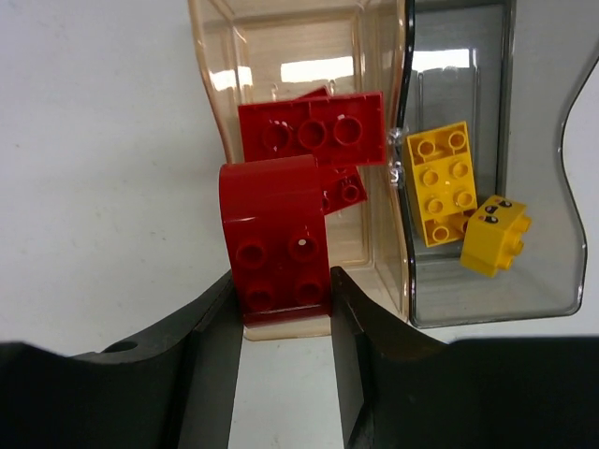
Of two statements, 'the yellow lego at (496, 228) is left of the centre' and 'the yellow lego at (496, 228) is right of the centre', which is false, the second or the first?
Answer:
The first
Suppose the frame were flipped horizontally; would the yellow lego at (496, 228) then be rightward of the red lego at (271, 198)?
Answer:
No
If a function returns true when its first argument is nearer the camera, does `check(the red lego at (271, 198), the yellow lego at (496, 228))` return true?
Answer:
Yes
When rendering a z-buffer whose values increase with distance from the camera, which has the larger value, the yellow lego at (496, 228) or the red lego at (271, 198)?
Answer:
The yellow lego
